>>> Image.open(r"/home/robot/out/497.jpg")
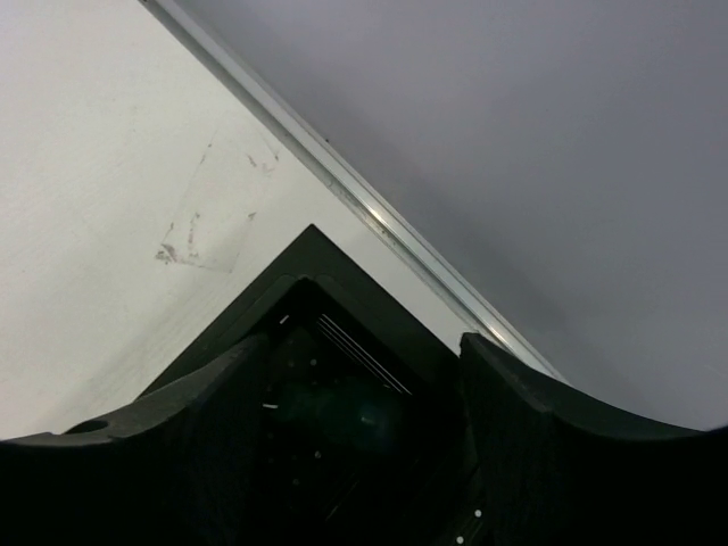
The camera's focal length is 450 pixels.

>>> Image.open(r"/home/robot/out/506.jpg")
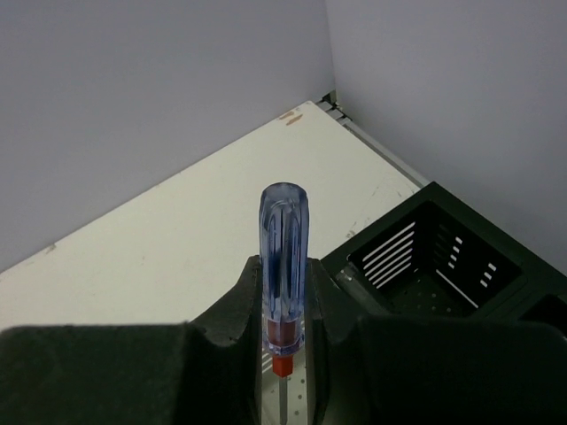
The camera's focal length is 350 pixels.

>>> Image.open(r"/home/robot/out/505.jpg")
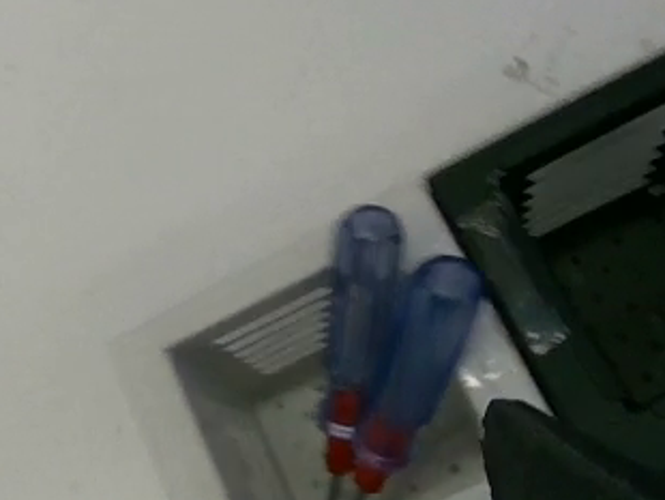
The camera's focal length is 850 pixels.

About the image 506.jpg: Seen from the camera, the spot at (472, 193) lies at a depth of 41 centimetres.
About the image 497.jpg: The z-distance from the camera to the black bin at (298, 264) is 15 centimetres.
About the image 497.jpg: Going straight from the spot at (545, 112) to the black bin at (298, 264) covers 14 centimetres.
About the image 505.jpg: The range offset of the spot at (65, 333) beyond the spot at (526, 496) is 27 centimetres.
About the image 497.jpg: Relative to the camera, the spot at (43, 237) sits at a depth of 25 centimetres.
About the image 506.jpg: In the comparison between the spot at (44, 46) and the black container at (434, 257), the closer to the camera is the black container at (434, 257).
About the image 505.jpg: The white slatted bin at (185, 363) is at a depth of 26 centimetres.
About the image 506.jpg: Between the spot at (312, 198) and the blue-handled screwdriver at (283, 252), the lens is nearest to the blue-handled screwdriver at (283, 252).
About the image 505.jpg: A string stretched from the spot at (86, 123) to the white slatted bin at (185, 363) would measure 21 centimetres.
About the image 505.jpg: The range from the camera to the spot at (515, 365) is 23 centimetres.
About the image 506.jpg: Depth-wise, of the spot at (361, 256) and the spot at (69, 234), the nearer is the spot at (361, 256).
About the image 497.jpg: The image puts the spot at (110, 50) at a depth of 28 centimetres.
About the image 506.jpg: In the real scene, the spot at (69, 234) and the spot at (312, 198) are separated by 35 centimetres, point to point.
